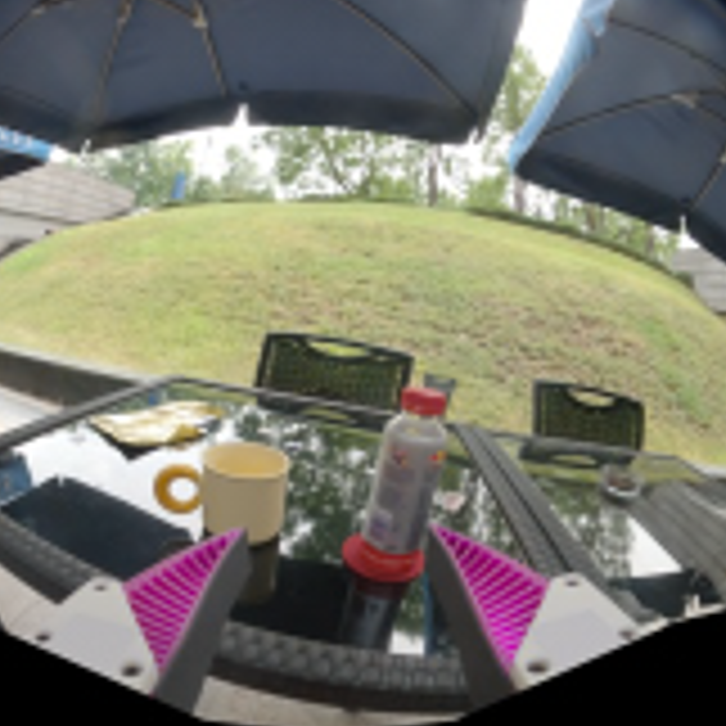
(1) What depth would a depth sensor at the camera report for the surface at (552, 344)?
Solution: Looks like 379 centimetres.
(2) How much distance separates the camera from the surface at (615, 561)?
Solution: Roughly 38 centimetres from the viewpoint.
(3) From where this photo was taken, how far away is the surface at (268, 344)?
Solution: About 123 centimetres.
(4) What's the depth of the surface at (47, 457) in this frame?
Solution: About 39 centimetres.
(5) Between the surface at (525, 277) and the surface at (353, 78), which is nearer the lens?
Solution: The surface at (353, 78) is the nearer one.
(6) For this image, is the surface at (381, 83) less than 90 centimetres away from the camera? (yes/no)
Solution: No.
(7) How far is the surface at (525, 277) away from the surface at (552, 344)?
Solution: Close to 127 centimetres.
